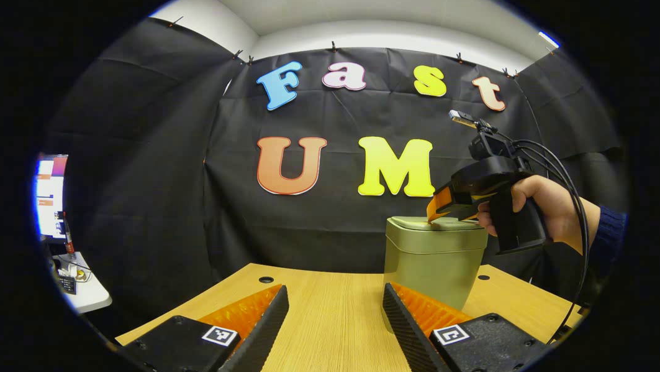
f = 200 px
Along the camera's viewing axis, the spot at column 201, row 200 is 74.5 centimetres out.
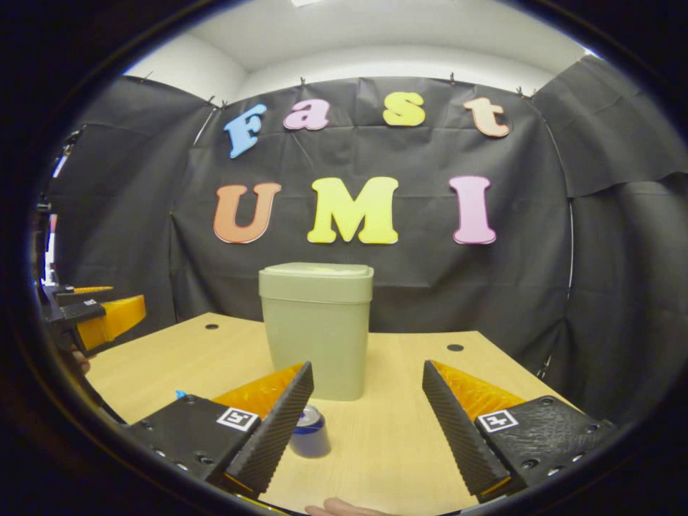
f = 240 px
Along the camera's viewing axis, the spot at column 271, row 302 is 36.8 centimetres out.
